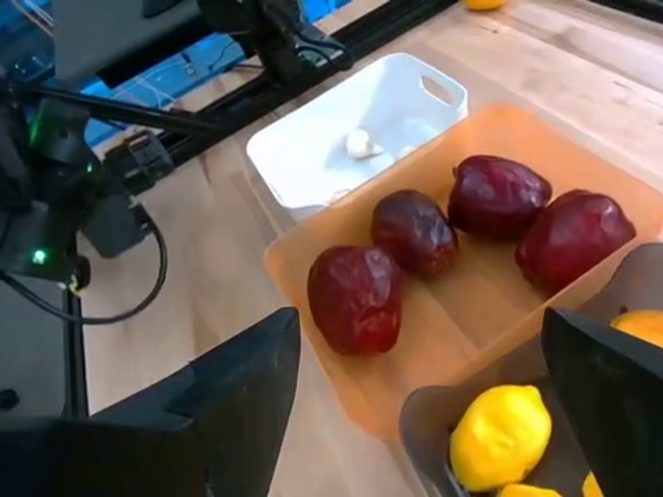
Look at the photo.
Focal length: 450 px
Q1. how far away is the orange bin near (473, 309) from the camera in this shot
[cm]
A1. 36.0

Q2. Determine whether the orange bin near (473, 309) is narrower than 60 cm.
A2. Yep.

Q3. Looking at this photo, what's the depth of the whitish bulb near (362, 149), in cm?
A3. 48.8

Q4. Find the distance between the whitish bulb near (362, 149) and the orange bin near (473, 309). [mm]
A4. 225

